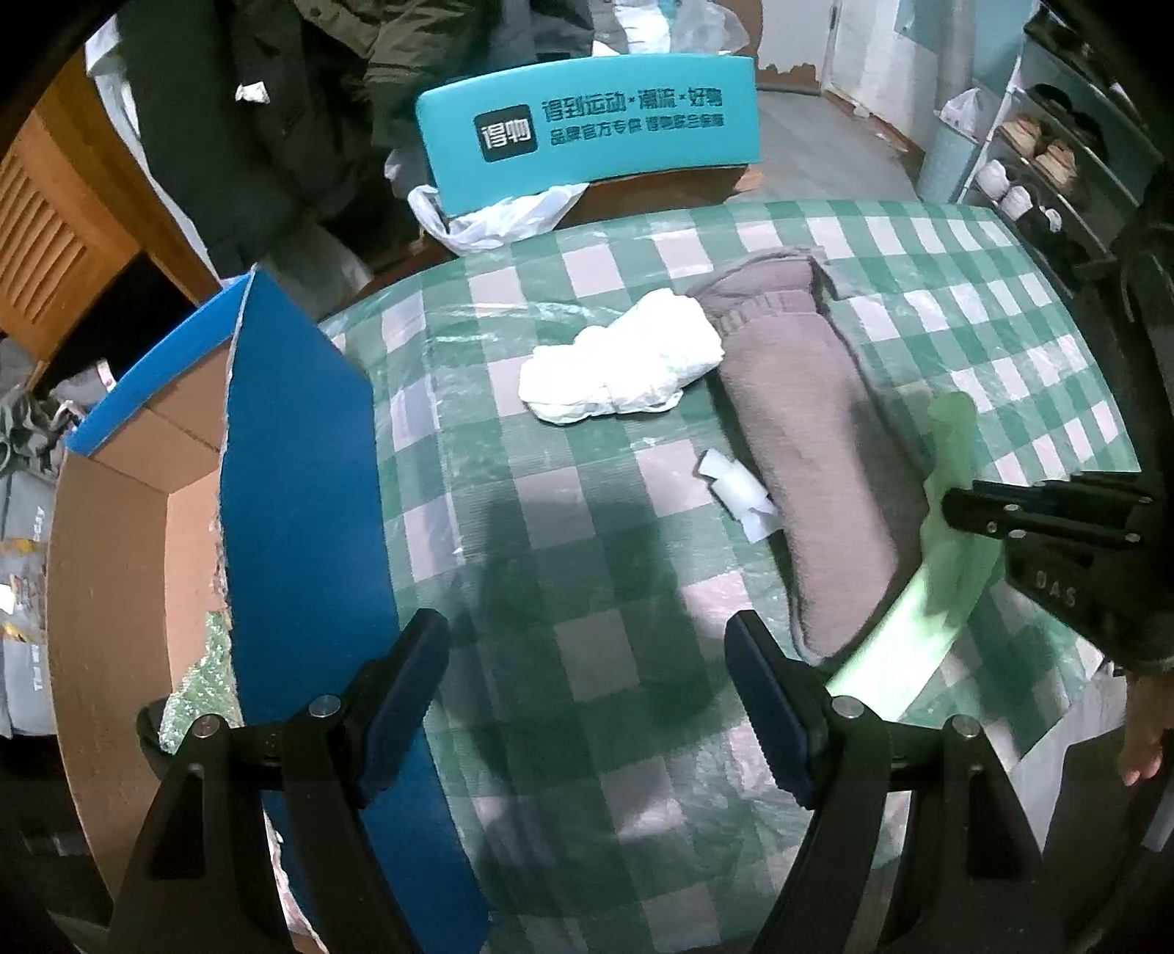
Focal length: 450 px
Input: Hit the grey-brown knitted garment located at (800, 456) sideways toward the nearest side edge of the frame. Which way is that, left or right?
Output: right
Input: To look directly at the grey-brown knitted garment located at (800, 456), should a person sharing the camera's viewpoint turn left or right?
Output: right
